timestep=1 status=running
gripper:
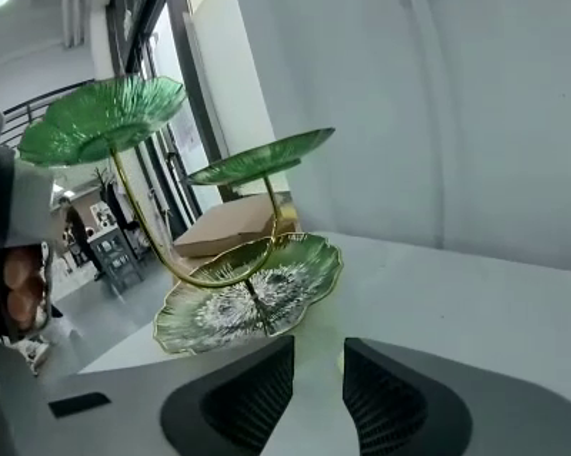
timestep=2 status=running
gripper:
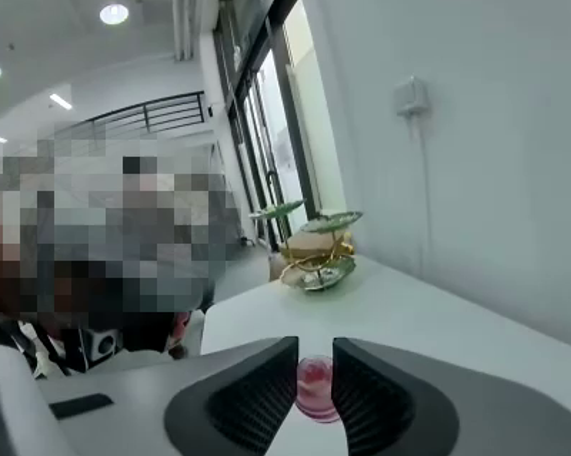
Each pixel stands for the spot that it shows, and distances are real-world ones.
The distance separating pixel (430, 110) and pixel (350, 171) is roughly 39.2 cm.
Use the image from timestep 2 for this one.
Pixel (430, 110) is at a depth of 44.3 cm.
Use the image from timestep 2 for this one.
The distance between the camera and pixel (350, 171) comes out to 80.8 cm.
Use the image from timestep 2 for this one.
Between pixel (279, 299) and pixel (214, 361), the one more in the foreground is pixel (214, 361).
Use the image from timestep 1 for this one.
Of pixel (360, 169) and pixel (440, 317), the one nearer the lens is pixel (440, 317).
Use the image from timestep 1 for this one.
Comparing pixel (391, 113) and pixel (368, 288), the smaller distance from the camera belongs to pixel (368, 288).
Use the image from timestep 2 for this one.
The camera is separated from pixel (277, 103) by 198.6 cm.
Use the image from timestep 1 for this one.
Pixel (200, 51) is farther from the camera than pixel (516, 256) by 90.3 cm.
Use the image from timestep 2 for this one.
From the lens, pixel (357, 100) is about 66.9 cm away.
